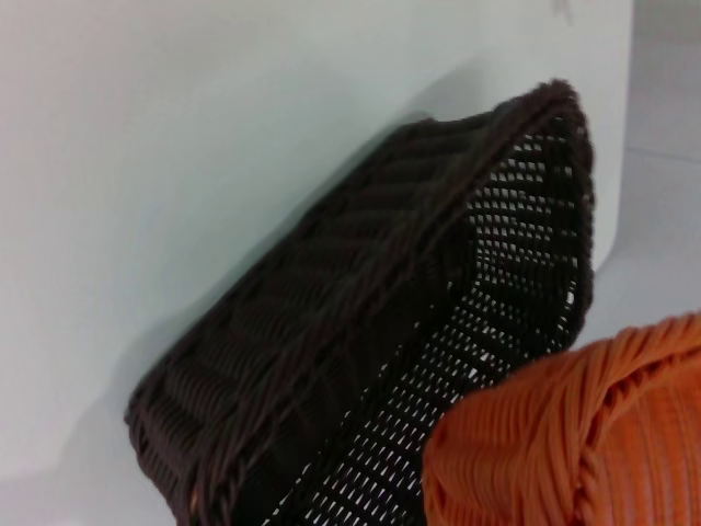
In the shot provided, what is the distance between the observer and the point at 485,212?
0.44 metres

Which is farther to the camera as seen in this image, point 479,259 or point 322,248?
point 479,259

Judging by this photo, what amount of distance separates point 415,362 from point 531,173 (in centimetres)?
14.7

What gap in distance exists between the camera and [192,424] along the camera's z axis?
9.73 inches

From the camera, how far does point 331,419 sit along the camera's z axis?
16.31 inches

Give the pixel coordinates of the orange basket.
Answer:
(581, 439)

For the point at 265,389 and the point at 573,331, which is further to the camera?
the point at 573,331

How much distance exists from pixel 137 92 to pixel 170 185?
0.135ft

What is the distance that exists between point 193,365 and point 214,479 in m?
0.07

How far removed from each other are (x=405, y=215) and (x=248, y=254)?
91mm

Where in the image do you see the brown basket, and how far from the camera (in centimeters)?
[362,363], 42.4 centimeters

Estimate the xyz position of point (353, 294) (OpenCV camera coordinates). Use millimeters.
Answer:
(-2, 11, 250)

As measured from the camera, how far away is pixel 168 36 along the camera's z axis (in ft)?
0.86

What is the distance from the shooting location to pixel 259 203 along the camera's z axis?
0.33 meters

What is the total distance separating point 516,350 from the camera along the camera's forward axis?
0.45 m

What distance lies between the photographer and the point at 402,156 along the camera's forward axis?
13.63 inches

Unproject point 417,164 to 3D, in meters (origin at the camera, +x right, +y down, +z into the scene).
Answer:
(0.029, -0.049, 0.323)

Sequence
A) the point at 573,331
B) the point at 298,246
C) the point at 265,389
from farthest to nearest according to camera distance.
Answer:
the point at 573,331
the point at 298,246
the point at 265,389

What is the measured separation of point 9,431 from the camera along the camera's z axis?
0.856 feet
